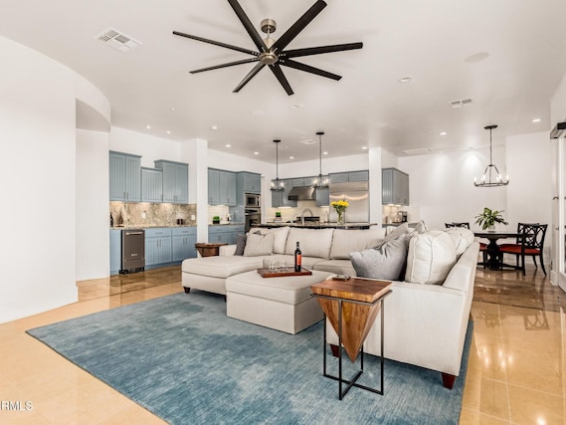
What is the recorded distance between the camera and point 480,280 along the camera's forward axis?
18.0ft

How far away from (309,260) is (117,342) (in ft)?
8.68

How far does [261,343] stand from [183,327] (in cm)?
90

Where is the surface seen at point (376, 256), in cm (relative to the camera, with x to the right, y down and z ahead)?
(73, 34, 247)

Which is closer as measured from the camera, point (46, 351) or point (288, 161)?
point (46, 351)

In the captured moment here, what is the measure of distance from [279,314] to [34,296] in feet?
9.65

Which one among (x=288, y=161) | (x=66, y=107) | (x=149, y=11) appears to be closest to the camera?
(x=149, y=11)

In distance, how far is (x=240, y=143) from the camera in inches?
312

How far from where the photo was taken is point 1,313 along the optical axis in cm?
335

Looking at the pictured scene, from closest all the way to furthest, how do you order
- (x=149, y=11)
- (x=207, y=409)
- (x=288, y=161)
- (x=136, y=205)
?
(x=207, y=409) < (x=149, y=11) < (x=136, y=205) < (x=288, y=161)

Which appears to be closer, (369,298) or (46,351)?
(369,298)

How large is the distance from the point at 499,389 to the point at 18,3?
16.0ft

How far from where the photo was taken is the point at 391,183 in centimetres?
820

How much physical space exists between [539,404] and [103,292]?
16.6 ft

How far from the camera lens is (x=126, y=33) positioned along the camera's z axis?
3212mm

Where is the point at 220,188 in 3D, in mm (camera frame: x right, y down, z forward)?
(-1671, -636, 8401)

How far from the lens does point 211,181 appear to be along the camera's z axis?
26.8 ft

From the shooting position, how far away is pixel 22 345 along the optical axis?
2761 millimetres

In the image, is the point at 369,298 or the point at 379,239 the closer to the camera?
the point at 369,298

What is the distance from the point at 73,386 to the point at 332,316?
70.9 inches

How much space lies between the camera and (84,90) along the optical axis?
4298 millimetres

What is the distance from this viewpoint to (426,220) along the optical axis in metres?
9.28

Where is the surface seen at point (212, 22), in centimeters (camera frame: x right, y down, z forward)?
(-68, -184, 305)
